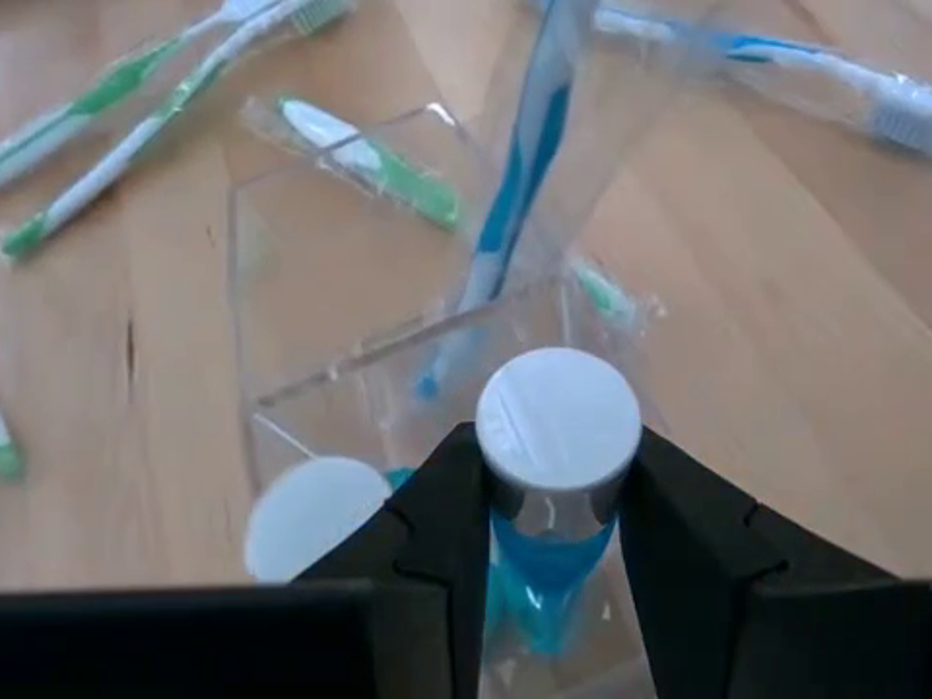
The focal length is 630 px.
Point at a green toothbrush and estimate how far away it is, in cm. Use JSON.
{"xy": [49, 133], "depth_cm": 27.4}
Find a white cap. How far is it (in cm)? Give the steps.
Location: (317, 503)
Edges: (245, 560), (366, 465)
Size in pixels = √((366 − 245)² + (560 − 465)²) = 154 px
True size ≈ 2.1 cm
Depth = focal length × true size / size in pixels = 630 × 2.1 / 154 = 8.6 cm
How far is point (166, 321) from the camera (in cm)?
23.0
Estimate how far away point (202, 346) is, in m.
0.22
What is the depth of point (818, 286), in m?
0.20
